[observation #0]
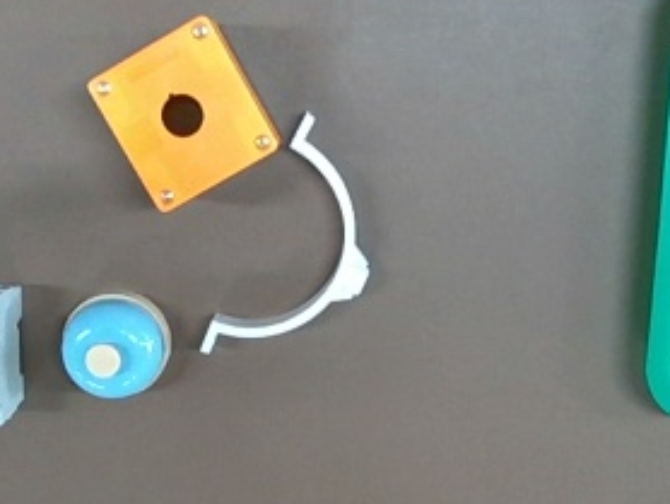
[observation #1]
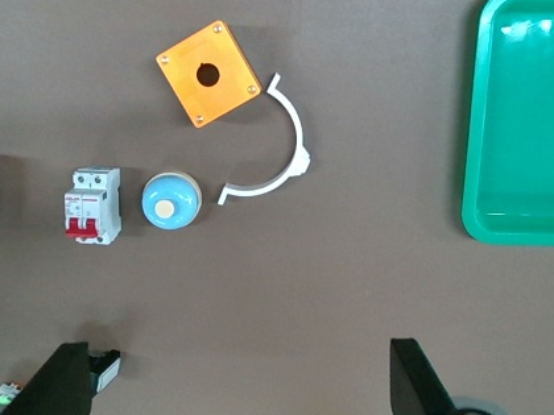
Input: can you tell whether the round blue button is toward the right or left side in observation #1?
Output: left
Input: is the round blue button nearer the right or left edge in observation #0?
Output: left
